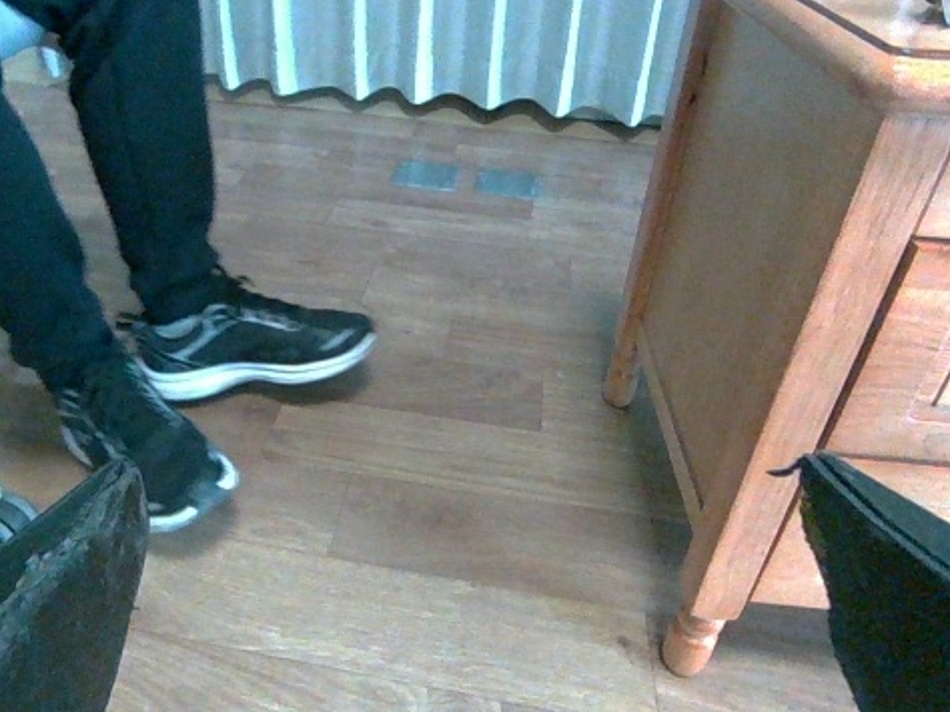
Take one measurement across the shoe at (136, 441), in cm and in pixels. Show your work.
Real size: about 18.1 cm
Endpoints: (81, 383), (205, 515)
Apparent size = sqrt((205 - 81)^2 + (515 - 383)^2) = 181 px
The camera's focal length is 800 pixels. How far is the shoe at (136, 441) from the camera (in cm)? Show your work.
Depth = focal length * real size / apparent size = 800 * 18.1 / 181 = 80.0 cm
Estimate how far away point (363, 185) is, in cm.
149.9
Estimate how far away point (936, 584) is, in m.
0.076
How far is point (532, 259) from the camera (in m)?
1.284
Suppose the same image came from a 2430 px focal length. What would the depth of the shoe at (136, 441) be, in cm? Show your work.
Depth = focal length * real size / apparent size = 2430 * 18.1 / 181 = 243.0 cm
